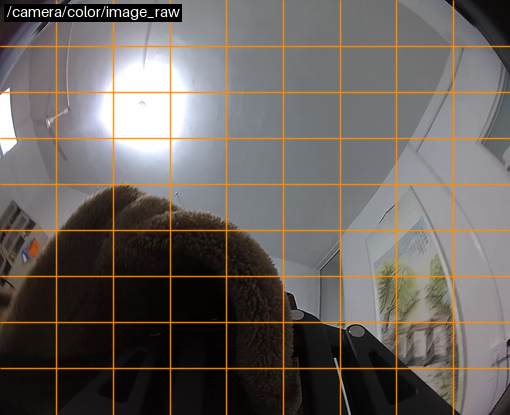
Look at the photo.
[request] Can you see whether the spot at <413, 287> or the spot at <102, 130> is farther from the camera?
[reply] The spot at <102, 130> is farther.
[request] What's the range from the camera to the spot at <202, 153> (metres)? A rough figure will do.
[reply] 1.8 metres or so.
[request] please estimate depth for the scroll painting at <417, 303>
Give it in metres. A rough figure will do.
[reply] The scroll painting at <417, 303> sits about 0.9 metres away.
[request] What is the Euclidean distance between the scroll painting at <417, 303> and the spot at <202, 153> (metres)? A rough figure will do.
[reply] approx 2.3 metres
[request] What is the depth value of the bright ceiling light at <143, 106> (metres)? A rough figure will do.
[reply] Its depth is about 1.4 metres.
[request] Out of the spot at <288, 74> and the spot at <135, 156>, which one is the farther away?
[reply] I'd go with the spot at <135, 156>.
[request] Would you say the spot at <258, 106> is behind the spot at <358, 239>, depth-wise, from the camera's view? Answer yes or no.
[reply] no
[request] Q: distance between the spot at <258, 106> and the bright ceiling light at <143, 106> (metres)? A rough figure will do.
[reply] Estimated: 1.1 metres.
